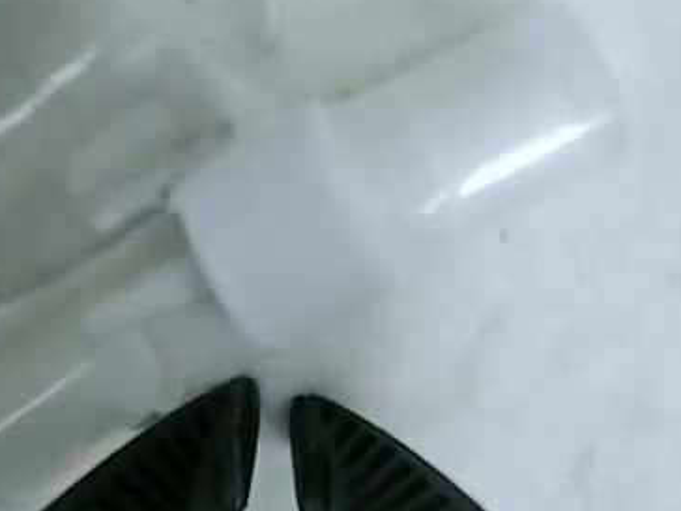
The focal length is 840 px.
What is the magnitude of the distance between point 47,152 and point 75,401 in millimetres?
42

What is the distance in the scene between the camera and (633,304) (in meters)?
0.13

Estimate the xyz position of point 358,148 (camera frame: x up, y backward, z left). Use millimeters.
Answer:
(13, -107, -2)

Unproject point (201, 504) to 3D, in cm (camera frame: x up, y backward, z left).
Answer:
(-3.0, -10.1, 1.7)

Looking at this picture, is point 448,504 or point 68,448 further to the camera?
point 68,448

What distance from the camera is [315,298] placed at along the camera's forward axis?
111 mm

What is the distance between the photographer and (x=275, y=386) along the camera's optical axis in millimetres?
133

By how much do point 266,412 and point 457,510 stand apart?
4.3cm

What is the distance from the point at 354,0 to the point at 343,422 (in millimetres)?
58

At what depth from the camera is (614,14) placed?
110 mm

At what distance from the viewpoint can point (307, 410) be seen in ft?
0.41

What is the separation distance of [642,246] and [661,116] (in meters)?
0.02

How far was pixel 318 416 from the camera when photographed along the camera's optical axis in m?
0.12

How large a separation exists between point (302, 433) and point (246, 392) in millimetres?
11

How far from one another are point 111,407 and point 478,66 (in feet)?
0.26

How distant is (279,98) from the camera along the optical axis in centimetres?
11.7

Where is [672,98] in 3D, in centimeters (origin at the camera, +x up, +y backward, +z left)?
(2.1, -11.4, -4.4)

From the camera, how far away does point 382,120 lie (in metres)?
0.11

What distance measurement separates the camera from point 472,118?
10.7 centimetres
